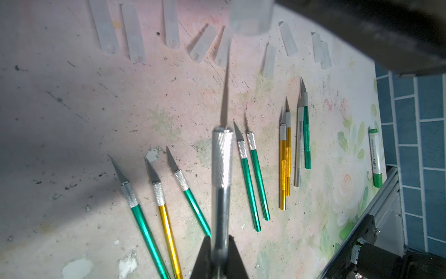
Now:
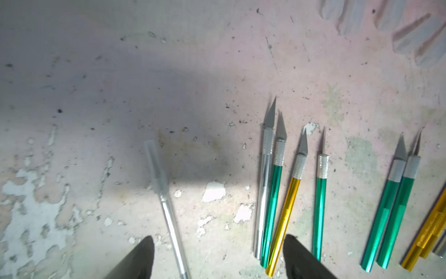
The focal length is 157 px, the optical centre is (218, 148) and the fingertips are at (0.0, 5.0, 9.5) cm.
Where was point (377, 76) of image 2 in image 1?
[191, 85]
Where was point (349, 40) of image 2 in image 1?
[149, 65]
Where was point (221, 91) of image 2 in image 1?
[19, 170]
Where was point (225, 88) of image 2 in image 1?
[23, 165]
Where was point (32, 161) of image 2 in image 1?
out of view
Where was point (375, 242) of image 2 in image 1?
[254, 206]
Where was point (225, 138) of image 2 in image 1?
[56, 214]
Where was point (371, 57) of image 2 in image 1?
[177, 72]
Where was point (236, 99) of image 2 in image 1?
[46, 169]
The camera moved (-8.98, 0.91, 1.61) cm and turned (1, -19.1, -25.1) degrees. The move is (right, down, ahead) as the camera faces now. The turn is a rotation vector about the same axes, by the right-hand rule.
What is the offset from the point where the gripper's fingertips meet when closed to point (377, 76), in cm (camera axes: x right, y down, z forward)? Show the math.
In image 1: (191, 85)
Lens distortion: small
Without the rotation = (191, 85) rotated by (-1, 19.1, 25.1) degrees = (272, 92)
Disparity in x = 272 - 377 = -105 px
Pixels from centre = 272 - 218 = 54 px
Depth = (focal length * move right - pixels from centre * move ahead) / disparity = (157 * (-8.98) - 54 * 1.61) / (-105) = (-1409.86 - 86.94) / (-105) = -1496.8 / (-105) = 14.3 cm
Right of the camera: about 14.6 cm
Down from the camera: about -6.1 cm
From the fingertips = (right, down, depth) - fingertips = (14.6, -6.1, 14.3) - (0.0, 5.0, 9.5) = (14.6, -11.1, 4.8) cm
Would the fingertips close on that exact spot? no
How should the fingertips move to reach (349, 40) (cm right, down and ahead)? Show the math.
In image 1: (149, 65)
Lens distortion: small
Without the rotation = (149, 65) rotated by (-1, 19.1, 25.1) degrees = (242, 63)
Disparity in x = 242 - 349 = -107 px
Pixels from centre = 242 - 218 = 24 px
Depth = (focal length * move right - pixels from centre * move ahead) / disparity = (157 * (-8.98) - 24 * 1.61) / (-107) = (-1409.86 - 38.64) / (-107) = -1448.5 / (-107) = 13.5 cm
Right of the camera: about 11.3 cm
Down from the camera: about -8.7 cm
From the fingertips = (right, down, depth) - fingertips = (11.3, -8.7, 13.5) - (0.0, 5.0, 9.5) = (11.3, -13.7, 4.0) cm
Would the fingertips close on that exact spot? no
